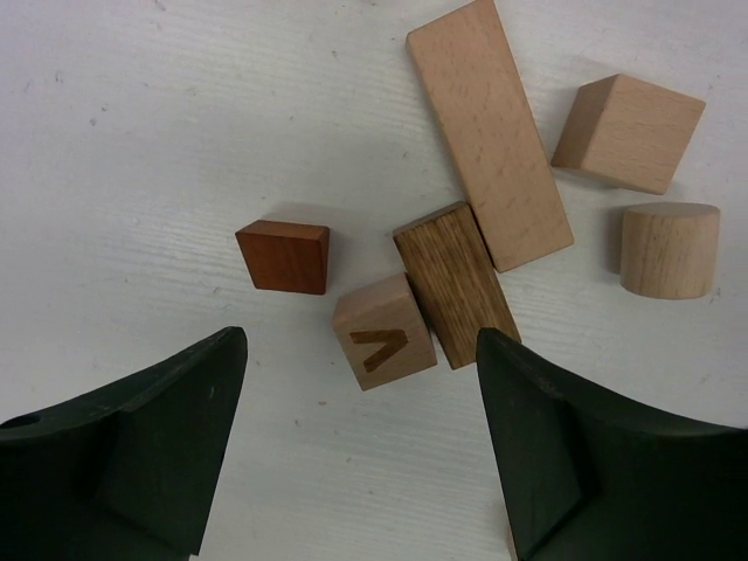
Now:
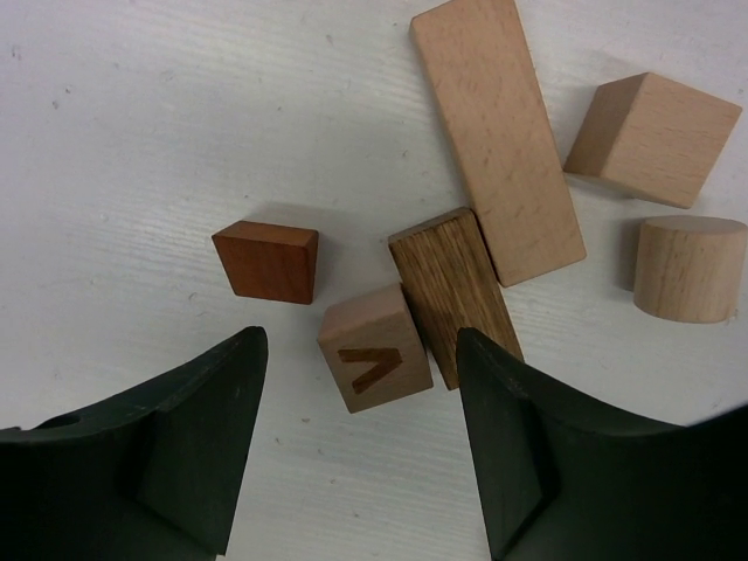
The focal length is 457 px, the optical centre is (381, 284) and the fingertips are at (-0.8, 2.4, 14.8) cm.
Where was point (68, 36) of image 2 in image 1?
[104, 61]
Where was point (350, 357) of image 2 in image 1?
[360, 339]
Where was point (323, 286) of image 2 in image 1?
[334, 277]
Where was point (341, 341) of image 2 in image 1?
[353, 325]
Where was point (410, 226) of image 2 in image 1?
[413, 220]
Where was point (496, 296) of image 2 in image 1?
[492, 281]
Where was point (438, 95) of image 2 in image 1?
[433, 100]
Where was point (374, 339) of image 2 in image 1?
[382, 322]
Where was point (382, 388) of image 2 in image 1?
[391, 366]
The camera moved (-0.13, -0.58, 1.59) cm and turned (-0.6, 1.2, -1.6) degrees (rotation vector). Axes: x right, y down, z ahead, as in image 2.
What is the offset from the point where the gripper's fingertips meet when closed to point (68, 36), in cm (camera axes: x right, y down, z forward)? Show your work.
Match in image 1: (104, 61)
Lens distortion: small
Without the rotation = (104, 61) rotated by (0.6, -1.2, 1.6) degrees = (96, 44)
Disparity in x = 96 - 68 = 28 px
Pixels from centre = 96 - 381 = -285 px
Depth = (focal length * move right - pixels from centre * move ahead) / disparity = (457 * (-0.13) - (-285) * 1.59) / 28 = (-59.41 - (-453.15)) / 28 = 393.74 / 28 = 14.1 cm
Right of the camera ≈ -9.8 cm
Down from the camera ≈ -7.7 cm
From the fingertips = (right, down, depth) - fingertips = (-9.8, -7.7, 14.1) - (-0.8, 2.4, 14.8) = (-9.0, -10.1, -0.7) cm
Between the fingers? no
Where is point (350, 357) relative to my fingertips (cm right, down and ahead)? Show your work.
Match in image 1: (360, 339)
Lens distortion: small
Without the rotation = (360, 339) rotated by (0.6, -1.2, 1.6) degrees = (349, 333)
Disparity in y = 333 - 357 = -24 px
Pixels from centre = 333 - 284 = 49 px
Depth = (focal length * move down - pixels from centre * move ahead) / disparity = (457 * (-0.58) - 49 * 1.59) / (-24) = (-265.06 - 77.91) / (-24) = -342.97 / (-24) = 14.3 cm
Right of the camera = (x - centre x) * depth / focal length = (350 - 381) * 14.3 / 457 = -1.0 cm
Down from the camera = (y - centre y) * depth / focal length = (357 - 284) * 14.3 / 457 = 2.3 cm
From the fingertips = (right, down, depth) - fingertips = (-1.0, 2.3, 14.3) - (-0.8, 2.4, 14.8) = (-0.2, -0.1, -0.5) cm
Between the fingers? yes
